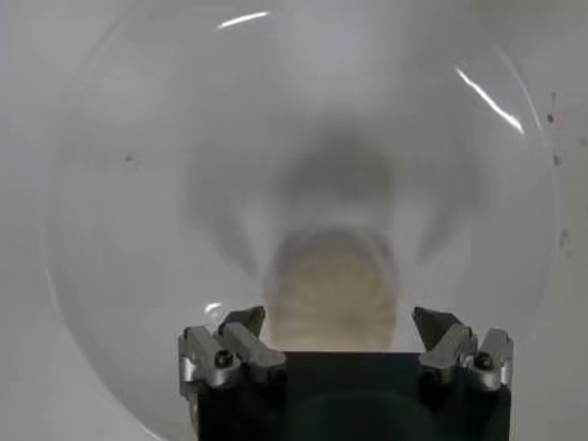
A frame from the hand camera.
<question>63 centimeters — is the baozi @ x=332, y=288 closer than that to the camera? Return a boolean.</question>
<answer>true</answer>
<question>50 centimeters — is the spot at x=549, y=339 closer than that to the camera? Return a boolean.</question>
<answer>true</answer>
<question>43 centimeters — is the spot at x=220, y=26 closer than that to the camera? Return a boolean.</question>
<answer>true</answer>
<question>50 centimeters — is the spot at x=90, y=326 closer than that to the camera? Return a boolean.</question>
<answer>true</answer>
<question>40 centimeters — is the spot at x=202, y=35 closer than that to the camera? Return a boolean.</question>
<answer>true</answer>
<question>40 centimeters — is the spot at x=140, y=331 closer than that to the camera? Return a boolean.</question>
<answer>true</answer>
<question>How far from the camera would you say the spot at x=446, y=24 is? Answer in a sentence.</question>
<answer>That's 25.9 centimeters.</answer>
